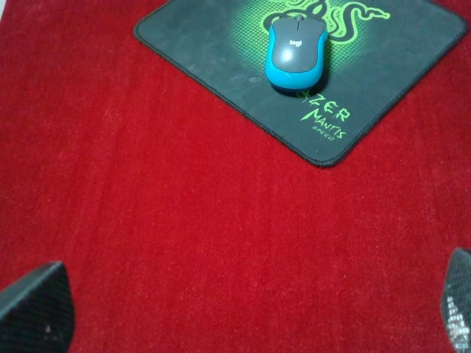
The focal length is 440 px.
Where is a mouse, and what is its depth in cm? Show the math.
Pixel: (295, 53)
Edge pixels: (291, 89), (300, 15)
Apparent span = √((300 - 291)² + (89 - 15)²) = 75 px
Real span ≈ 7.7 cm
Depth = focal length × real span / apparent span = 440 × 7.7 / 75 = 45.2 cm
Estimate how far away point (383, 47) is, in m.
0.46
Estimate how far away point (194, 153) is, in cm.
41.0
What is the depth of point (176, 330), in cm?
33.3
